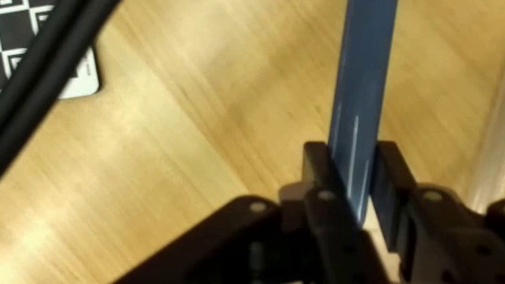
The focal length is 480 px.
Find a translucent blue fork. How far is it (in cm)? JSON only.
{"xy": [365, 35], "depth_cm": 14.8}
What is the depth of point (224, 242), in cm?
10.6
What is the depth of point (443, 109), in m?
0.261
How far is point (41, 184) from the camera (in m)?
0.283
